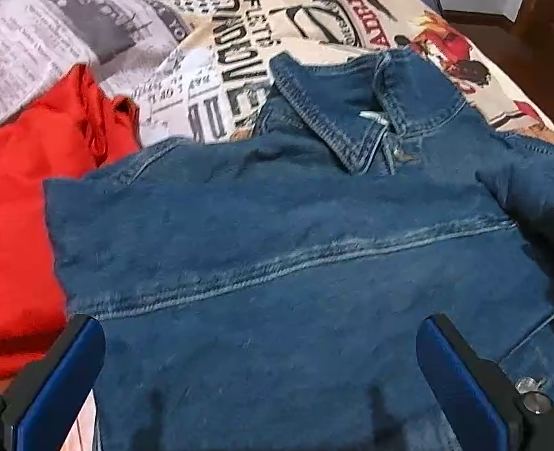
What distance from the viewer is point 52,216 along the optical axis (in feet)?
0.739

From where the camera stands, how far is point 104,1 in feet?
1.388

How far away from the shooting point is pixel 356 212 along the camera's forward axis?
26.9 cm

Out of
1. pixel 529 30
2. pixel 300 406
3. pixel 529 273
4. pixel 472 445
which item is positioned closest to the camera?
pixel 472 445

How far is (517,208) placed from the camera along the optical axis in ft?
0.906

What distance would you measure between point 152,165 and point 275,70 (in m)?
0.127

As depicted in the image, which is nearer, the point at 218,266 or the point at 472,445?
the point at 472,445

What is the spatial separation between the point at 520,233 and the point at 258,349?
0.734ft

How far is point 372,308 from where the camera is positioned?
0.706 feet

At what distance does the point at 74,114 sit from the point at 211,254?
16.6 centimetres

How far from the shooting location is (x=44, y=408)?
0.068 m

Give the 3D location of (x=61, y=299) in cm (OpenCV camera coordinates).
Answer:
(-13.9, 4.9, 22.8)

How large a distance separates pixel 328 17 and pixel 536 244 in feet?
1.229

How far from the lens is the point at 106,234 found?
0.235 meters

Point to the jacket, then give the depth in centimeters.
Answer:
(292, 272), 22.9 centimeters

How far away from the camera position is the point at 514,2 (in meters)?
1.708

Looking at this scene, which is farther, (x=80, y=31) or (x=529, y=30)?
(x=529, y=30)

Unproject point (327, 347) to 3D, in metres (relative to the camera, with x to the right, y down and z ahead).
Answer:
(0.026, 0.063, 0.197)
